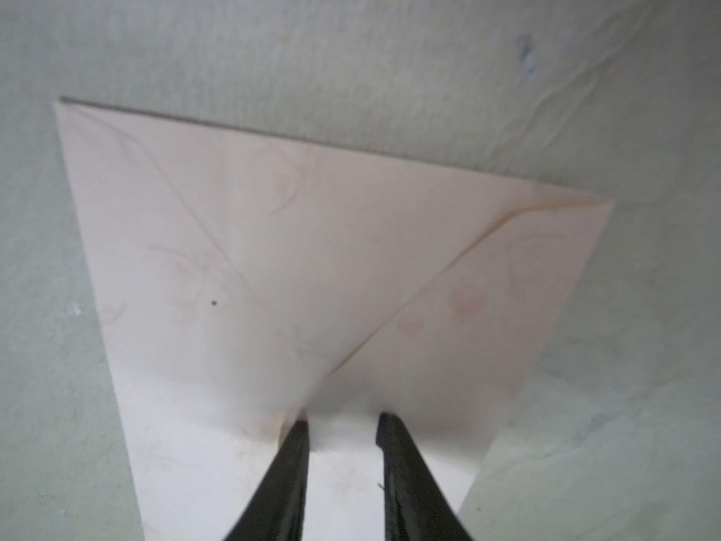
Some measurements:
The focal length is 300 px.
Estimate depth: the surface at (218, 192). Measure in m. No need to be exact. about 0.06 meters
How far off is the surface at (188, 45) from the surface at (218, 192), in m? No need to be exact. about 0.02 meters
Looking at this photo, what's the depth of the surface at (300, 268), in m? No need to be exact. about 0.07 meters
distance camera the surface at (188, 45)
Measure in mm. about 50 millimeters
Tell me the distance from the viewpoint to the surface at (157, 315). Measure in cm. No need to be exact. about 7 centimeters
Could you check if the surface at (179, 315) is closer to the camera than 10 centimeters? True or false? true
